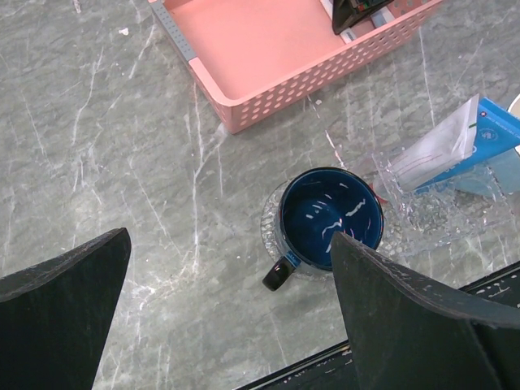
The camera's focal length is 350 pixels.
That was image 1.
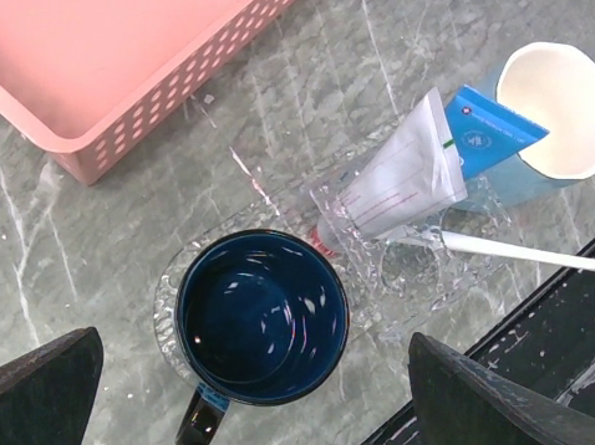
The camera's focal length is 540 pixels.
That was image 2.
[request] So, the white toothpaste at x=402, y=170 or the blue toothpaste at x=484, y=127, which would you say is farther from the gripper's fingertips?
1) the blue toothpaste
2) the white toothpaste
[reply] 1
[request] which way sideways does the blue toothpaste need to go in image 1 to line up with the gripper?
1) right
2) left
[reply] 2
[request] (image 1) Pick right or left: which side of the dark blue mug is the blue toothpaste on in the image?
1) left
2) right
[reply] 2
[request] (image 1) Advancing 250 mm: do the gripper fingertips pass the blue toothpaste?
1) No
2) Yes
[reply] 2
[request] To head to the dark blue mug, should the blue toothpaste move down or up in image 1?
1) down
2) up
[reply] 1
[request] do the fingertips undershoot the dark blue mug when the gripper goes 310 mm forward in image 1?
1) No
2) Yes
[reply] 1
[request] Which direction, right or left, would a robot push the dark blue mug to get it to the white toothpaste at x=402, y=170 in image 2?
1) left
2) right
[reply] 2
